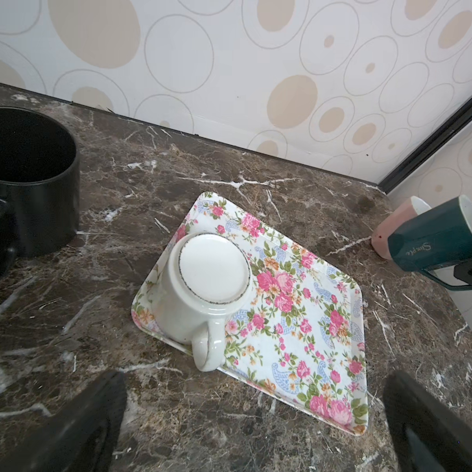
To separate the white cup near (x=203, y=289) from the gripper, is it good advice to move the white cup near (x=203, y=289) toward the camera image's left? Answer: yes
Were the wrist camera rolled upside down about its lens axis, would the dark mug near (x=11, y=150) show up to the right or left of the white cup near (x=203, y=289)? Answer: right
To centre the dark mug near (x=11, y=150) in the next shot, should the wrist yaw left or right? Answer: left
